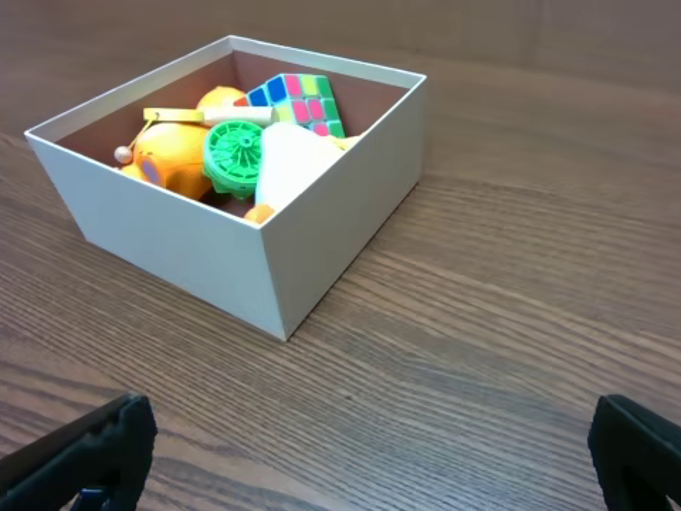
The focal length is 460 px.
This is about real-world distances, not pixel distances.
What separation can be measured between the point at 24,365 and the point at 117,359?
5.4cm

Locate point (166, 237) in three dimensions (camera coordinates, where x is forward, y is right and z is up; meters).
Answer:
(0.275, -0.101, 0.010)

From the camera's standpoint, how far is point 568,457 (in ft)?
0.724

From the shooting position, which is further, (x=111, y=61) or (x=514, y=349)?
(x=111, y=61)

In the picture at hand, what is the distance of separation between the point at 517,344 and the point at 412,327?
0.208 feet

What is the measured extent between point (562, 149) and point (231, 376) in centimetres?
35.7

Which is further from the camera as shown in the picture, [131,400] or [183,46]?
[183,46]

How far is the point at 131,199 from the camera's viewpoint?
0.876ft

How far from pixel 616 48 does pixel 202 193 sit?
1.676 feet

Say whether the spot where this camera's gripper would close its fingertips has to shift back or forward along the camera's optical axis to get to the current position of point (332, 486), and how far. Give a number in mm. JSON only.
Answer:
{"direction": "forward", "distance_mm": 124}

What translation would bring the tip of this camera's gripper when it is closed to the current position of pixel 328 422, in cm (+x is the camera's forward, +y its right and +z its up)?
(14.7, -1.1, -5.3)

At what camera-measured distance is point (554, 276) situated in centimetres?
30.8

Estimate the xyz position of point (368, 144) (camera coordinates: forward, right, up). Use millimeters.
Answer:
(279, 17, 68)

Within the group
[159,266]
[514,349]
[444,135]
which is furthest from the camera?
[444,135]

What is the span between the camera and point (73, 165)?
0.283 metres

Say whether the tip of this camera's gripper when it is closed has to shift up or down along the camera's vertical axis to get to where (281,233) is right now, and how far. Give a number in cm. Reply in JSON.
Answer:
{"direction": "up", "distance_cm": 4.5}

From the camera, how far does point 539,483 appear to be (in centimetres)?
21.3

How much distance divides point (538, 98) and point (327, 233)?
1.187 ft

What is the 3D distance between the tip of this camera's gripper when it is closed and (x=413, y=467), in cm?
14.8

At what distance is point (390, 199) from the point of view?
34.1cm

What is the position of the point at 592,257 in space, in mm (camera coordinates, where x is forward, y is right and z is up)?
(319, 180, -2)

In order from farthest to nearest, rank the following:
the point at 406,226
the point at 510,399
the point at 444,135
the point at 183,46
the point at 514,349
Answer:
the point at 183,46 > the point at 444,135 > the point at 406,226 > the point at 514,349 > the point at 510,399

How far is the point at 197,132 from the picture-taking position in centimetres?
33.6

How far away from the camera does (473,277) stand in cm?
31.1

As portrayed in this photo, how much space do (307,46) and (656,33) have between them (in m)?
0.433

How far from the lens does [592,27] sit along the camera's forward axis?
521 mm

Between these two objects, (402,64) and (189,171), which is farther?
(402,64)
